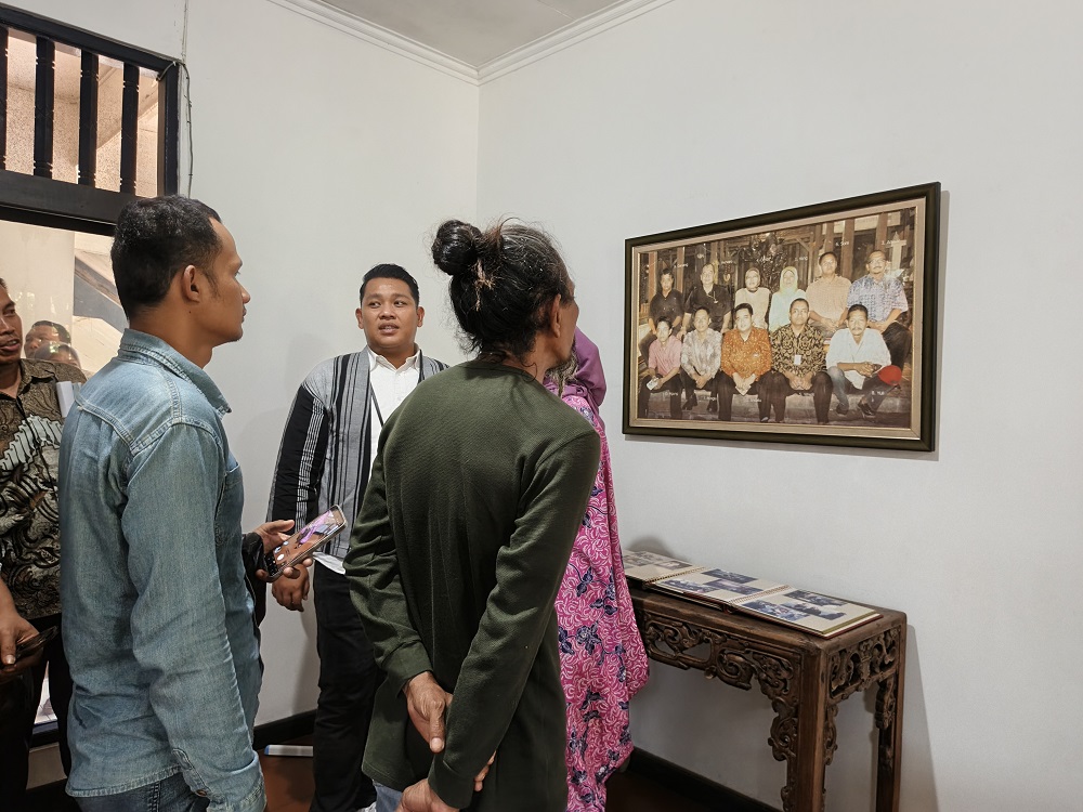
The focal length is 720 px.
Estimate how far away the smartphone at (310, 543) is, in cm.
137.4
